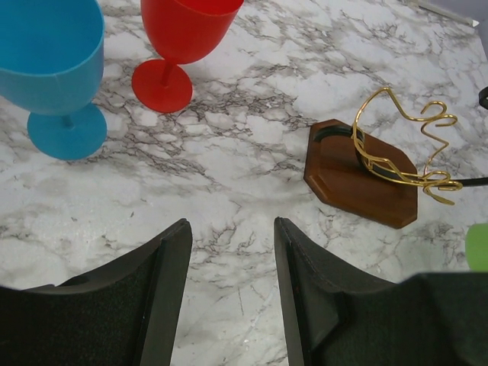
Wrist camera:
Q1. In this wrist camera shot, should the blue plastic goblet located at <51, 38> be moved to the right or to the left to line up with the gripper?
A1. Right.

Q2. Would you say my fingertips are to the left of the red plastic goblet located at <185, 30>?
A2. No.

